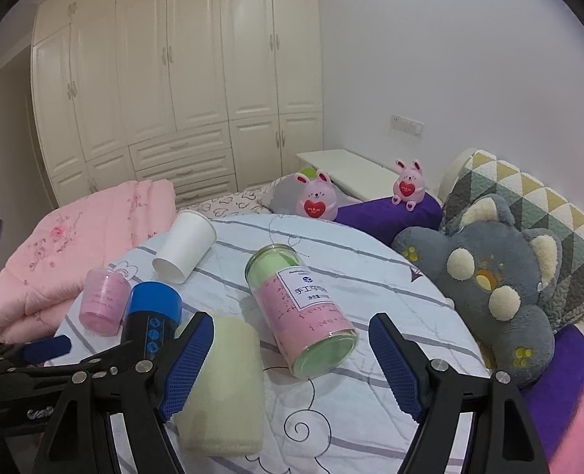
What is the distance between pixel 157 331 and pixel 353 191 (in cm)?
107.9

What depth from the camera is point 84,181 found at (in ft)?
4.538

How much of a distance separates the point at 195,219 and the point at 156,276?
0.339 ft

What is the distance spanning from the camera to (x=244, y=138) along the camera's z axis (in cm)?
177.5

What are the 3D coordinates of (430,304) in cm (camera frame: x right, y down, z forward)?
(17.0, 8.0, 26.2)

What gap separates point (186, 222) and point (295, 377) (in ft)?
0.796

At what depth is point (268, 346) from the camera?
0.757 ft

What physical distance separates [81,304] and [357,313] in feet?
1.083

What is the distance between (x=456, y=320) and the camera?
239mm

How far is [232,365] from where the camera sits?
0.496ft

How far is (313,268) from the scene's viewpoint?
0.326m

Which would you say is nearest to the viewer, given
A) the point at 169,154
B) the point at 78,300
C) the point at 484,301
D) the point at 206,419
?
the point at 206,419

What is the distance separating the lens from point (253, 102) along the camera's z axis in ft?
5.405

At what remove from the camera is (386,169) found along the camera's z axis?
1395mm

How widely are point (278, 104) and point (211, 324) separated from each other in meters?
1.940

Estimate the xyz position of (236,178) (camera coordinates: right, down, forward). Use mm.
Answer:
(-443, -474, 1918)

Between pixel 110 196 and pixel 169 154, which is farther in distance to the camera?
pixel 169 154

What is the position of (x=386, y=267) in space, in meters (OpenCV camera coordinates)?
(0.130, 0.041, 0.323)

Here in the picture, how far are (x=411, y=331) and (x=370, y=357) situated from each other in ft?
0.192

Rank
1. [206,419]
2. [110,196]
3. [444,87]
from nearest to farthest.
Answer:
1. [206,419]
2. [444,87]
3. [110,196]

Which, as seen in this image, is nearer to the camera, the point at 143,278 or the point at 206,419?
the point at 206,419

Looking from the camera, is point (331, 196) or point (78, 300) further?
point (331, 196)

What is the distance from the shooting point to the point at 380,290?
11.25 inches
